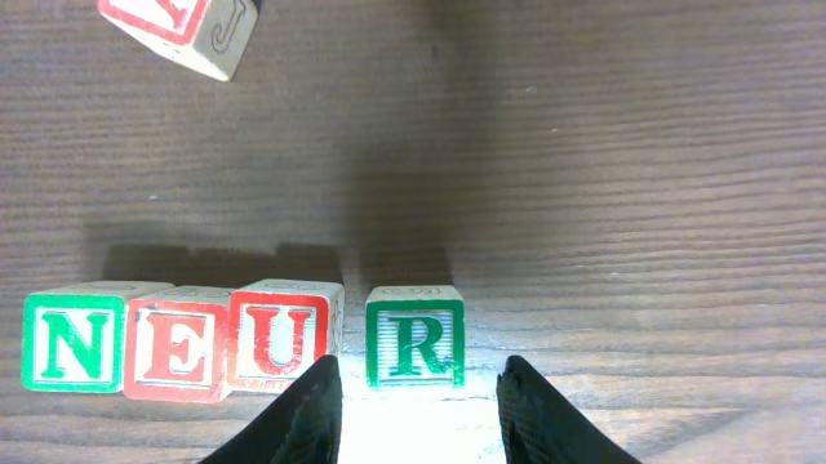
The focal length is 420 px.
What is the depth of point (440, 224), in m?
0.155
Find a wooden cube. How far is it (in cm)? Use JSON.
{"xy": [196, 31], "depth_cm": 12.3}
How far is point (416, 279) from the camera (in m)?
0.155
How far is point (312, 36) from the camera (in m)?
0.152
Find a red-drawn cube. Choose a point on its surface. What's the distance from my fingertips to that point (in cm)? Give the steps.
Where the fingertips would meet: at (411, 380), depth: about 9.5 cm
Red-drawn cube: at (178, 316), depth: about 12.3 cm
Forward = object depth - fingertip depth = 12.3 - 9.5 = 2.8 cm
Right of the fingertips: about -6.9 cm
Down from the fingertips: about -0.9 cm
Straight-line distance = sqrt(forward^2 + right^2 + down^2) = sqrt(2.8^2 + (-6.9)^2 + (-0.9)^2) = 7.5 cm
